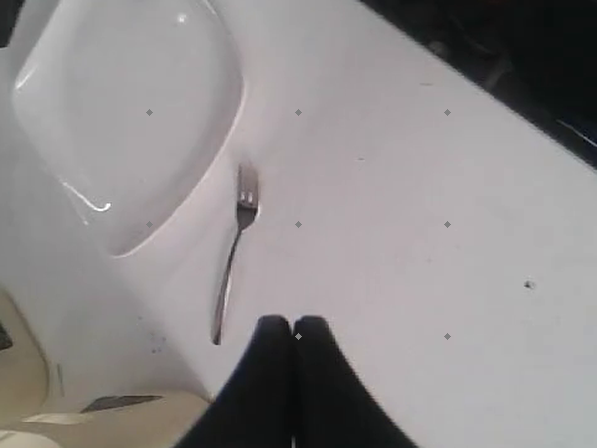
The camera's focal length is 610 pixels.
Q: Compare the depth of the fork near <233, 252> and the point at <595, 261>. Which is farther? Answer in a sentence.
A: My answer is the fork near <233, 252>.
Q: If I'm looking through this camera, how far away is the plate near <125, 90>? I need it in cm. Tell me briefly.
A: Roughly 56.2 centimetres from the viewpoint.
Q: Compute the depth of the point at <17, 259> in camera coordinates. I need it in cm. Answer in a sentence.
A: I'd estimate 69.7 centimetres.
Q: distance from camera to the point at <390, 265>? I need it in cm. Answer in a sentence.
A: The camera is 42.3 centimetres from the point at <390, 265>.
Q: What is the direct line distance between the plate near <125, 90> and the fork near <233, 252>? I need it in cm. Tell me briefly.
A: About 19.3 centimetres, straight-line.
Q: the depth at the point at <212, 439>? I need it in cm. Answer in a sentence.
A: It's about 7.7 centimetres away.
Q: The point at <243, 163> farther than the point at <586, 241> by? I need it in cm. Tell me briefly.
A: Something like 13.0 centimetres.
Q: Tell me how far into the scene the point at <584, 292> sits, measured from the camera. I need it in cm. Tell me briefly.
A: Looks like 35.8 centimetres.
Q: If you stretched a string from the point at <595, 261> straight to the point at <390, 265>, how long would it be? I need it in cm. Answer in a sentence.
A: I get 12.5 centimetres.
